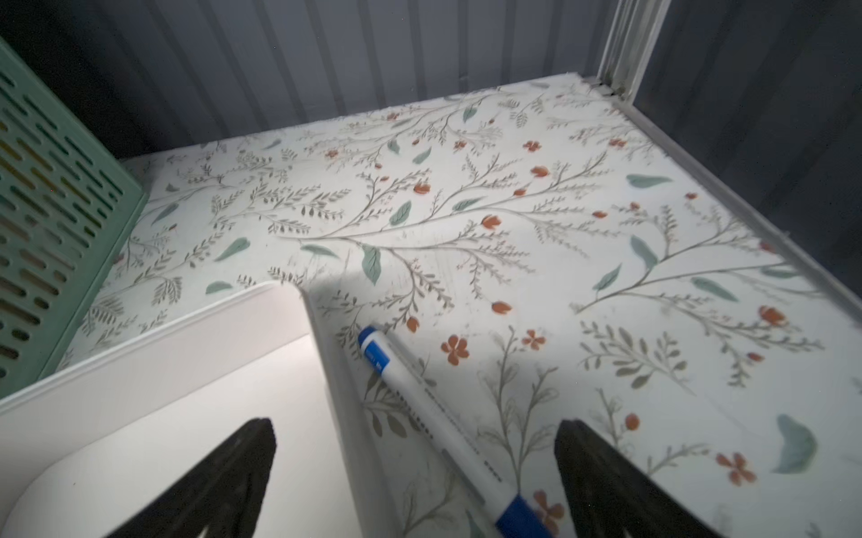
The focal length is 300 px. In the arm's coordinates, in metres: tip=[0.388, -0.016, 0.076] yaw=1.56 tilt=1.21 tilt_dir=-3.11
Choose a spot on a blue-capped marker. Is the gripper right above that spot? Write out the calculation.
Blue-capped marker: at (516, 522)
Where the gripper would land: (435, 477)
Gap right in the image ≈ 0.032 m
Gap up in the image ≈ -0.017 m
Image right, in the arm's axes = (cos(yaw), sin(yaw)) = (cos(1.56), sin(1.56)) = (0.011, 1.000)
Image up, in the arm's axes = (-sin(yaw), cos(yaw)) = (-1.000, 0.011)
Move = gap right × image right + gap up × image up = 0.032 × (0.011, 1.000) + (-0.017) × (-1.000, 0.011) = (0.017, 0.032) m
New position = tip + move = (0.388, -0.016) + (0.017, 0.032) = (0.405, 0.016) m
Distance to move = √(0.017² + 0.032²) = 0.036 m
Lined up (within 0.02 m)? 0.036 ≥ 0.02, so no
